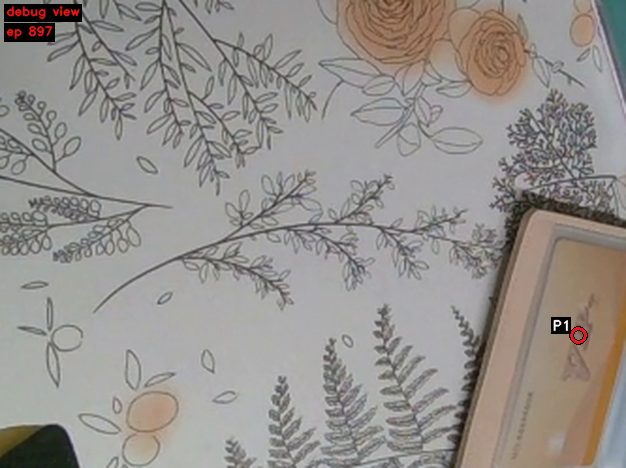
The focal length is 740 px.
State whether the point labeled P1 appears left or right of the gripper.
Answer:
Right
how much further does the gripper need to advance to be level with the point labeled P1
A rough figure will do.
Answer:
~6 inches
